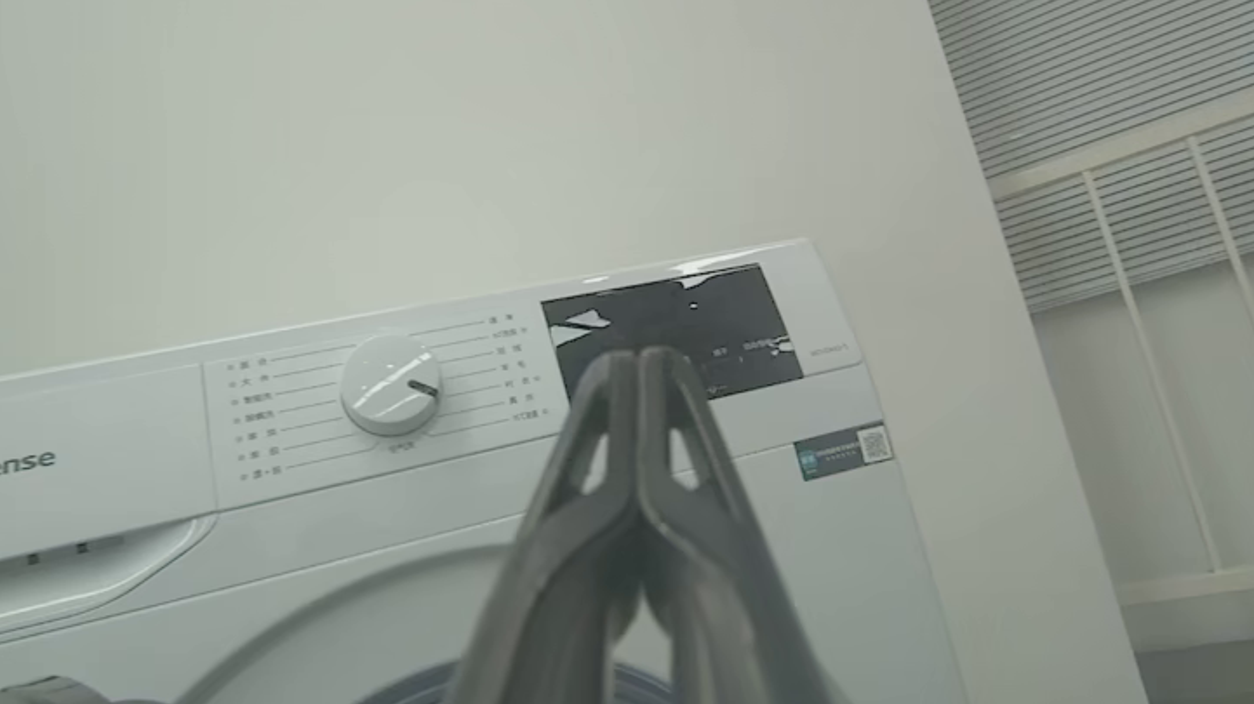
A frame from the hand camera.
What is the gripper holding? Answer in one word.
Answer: Nothing
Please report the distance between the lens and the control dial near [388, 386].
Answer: Approx. 48.1 centimeters
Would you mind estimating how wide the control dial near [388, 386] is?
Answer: Approx. 5.6 centimeters
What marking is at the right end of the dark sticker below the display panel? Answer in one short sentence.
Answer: There is a square QR code at the right end of the sticker.
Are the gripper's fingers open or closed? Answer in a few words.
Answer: Closed, with tips together
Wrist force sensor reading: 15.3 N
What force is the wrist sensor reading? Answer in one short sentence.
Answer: The wrist force sensor reads 15.3 N.
